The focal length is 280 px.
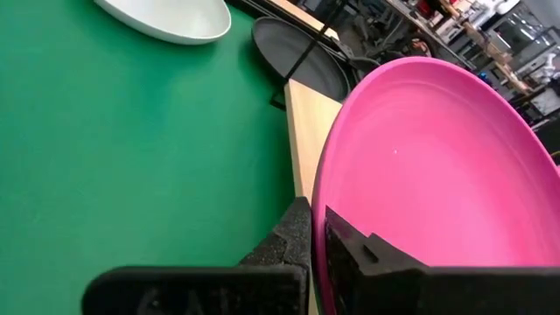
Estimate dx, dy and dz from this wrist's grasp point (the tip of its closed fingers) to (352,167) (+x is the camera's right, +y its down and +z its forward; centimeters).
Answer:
(2.4, -1.4, 3.0)

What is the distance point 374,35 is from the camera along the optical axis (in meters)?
3.435

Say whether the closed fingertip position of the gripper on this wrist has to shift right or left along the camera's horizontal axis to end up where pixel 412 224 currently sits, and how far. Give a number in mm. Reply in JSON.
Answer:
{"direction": "right", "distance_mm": 58}

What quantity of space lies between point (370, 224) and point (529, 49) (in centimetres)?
620.3

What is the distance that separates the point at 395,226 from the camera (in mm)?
142

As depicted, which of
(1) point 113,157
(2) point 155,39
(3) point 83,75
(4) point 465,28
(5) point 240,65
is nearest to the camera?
(1) point 113,157

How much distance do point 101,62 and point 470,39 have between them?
3.510 metres

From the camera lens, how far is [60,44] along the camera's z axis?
25.1cm

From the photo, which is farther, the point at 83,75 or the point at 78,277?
the point at 83,75

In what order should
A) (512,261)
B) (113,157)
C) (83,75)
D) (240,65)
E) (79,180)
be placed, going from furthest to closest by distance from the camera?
(240,65) → (83,75) → (113,157) → (79,180) → (512,261)

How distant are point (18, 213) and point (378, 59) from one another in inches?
120.27

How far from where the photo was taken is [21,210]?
0.173 m

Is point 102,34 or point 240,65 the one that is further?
point 240,65

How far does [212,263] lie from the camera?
0.221m

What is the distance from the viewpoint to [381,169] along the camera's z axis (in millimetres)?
149

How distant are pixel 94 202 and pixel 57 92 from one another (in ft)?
0.332

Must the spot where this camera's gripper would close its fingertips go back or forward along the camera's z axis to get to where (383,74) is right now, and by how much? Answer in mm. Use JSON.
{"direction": "forward", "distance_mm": 32}

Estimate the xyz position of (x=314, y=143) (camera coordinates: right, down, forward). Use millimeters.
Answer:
(37, -17, 311)

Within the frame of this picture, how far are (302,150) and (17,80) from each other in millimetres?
240

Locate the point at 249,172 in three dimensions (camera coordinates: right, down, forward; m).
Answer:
(-0.032, 0.015, 0.294)

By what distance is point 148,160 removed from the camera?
23.8 centimetres

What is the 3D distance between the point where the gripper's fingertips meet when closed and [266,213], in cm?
17.3

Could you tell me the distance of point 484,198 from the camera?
175 mm

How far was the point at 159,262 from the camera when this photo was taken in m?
0.200

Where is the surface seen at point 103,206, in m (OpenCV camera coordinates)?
(-0.125, 0.034, 0.199)

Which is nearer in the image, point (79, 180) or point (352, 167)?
point (352, 167)

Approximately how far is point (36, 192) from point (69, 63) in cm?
12.6
